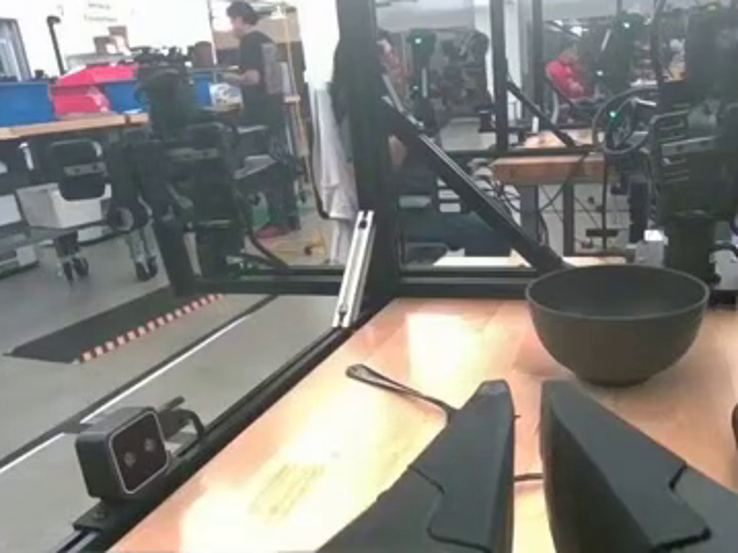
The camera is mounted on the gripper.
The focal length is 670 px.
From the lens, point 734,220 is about 26.0 in away.
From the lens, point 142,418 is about 18.6 in away.
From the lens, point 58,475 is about 76.8 in away.
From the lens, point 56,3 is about 185.1 in away.
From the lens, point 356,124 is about 31.2 in away.
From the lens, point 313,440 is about 20.2 in away.
